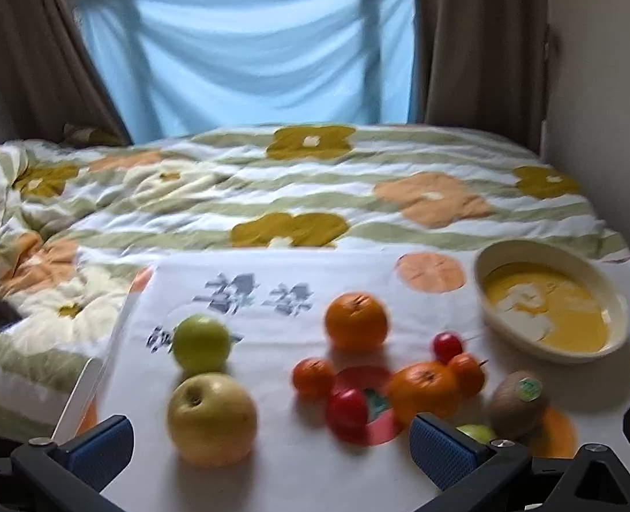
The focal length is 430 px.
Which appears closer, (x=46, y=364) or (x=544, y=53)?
(x=46, y=364)

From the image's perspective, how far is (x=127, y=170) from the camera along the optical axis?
119.2 cm

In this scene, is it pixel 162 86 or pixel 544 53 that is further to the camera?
pixel 162 86

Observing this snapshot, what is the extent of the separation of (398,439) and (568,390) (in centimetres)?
18.6

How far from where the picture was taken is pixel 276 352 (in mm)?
408

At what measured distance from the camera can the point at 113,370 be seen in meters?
0.38

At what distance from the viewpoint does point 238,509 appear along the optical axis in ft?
0.90

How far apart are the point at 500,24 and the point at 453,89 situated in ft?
1.12

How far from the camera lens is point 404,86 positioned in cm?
168.2

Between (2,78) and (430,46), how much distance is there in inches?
67.40

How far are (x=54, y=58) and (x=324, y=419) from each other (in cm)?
176.0

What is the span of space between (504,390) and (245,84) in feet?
5.27

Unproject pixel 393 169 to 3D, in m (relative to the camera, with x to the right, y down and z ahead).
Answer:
(0.221, -0.243, 1.174)

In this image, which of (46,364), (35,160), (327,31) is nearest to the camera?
(46,364)

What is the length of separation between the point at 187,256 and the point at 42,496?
49.4 centimetres

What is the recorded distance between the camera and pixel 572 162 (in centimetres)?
132.7

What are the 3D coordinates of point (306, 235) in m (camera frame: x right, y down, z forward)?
(-0.018, -0.044, 0.915)

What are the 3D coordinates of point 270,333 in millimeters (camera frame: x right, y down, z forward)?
(-45, 78, 428)

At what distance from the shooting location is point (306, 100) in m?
1.69

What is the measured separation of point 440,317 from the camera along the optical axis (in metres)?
0.44

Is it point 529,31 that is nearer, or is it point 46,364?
point 46,364

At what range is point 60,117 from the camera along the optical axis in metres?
1.58

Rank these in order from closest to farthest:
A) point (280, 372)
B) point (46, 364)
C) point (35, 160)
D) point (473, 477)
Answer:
point (473, 477) < point (280, 372) < point (46, 364) < point (35, 160)
